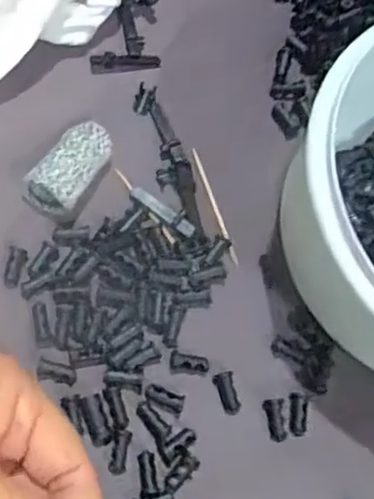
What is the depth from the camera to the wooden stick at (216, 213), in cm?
29.7
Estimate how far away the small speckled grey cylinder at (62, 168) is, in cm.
29.3
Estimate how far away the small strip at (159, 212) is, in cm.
29.2
